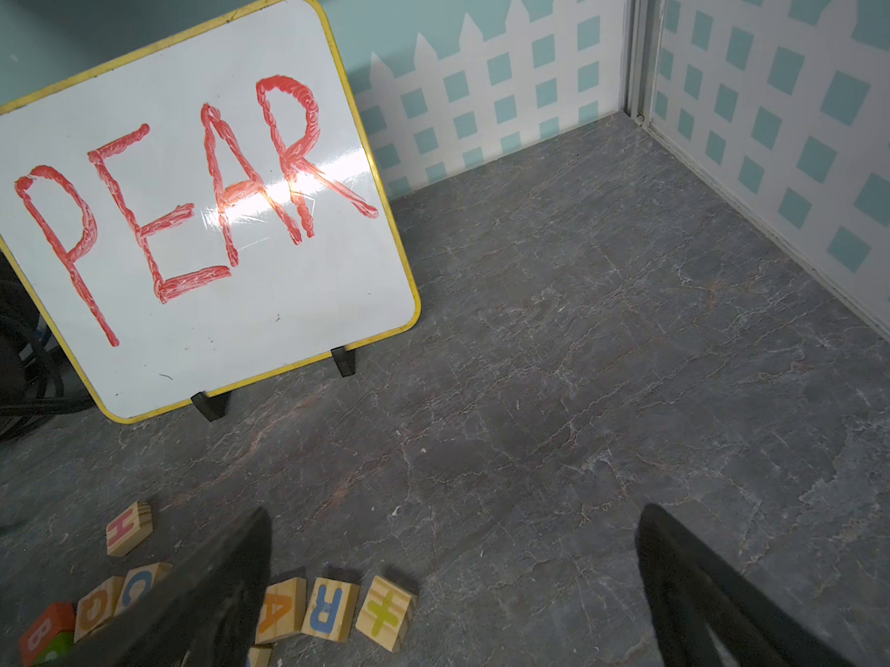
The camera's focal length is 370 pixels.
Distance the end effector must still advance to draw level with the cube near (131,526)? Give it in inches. 6.2 in in the pointing direction.
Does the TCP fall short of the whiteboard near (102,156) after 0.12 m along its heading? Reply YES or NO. YES
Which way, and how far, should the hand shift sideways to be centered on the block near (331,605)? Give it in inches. Probably 3.4 in left.
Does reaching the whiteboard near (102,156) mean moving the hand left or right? Confirmed: left.
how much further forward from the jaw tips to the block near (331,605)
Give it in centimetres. Approximately 8.5 cm.
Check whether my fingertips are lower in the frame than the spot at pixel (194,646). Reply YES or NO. NO.
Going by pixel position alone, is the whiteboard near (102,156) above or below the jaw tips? In the frame, the whiteboard near (102,156) is above the jaw tips.
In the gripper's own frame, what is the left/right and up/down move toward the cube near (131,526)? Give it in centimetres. It's 29.2 cm left and 21.4 cm down.
